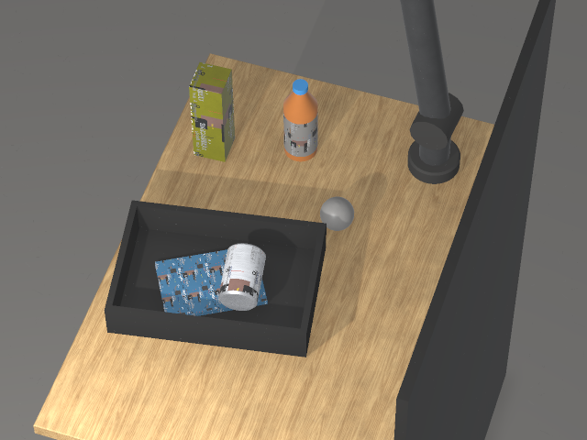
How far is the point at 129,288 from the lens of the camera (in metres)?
4.075

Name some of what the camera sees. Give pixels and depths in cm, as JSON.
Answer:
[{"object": "box", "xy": [212, 112], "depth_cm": 414.4}, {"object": "bottle", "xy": [300, 123], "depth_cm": 416.4}]

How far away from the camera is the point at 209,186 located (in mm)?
4225

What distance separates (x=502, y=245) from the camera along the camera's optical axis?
13.737 ft

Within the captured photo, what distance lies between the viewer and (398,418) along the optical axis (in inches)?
135.53

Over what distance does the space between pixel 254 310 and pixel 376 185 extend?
0.384 meters

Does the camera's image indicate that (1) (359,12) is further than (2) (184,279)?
Yes

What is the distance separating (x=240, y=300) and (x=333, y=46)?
70.37 inches

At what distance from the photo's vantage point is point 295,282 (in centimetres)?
408.0

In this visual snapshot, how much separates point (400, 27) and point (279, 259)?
1720mm

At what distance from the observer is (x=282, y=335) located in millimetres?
3936

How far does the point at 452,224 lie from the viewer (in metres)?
4.165

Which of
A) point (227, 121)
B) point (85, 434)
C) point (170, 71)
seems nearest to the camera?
point (85, 434)

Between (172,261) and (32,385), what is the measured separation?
1.055 metres

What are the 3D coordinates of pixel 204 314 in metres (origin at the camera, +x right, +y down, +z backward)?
(-0.170, 0.180, -4.037)

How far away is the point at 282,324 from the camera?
13.196 ft

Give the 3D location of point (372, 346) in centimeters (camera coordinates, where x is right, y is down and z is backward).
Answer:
(14.9, 23.7, -399.6)

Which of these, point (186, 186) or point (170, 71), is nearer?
point (186, 186)
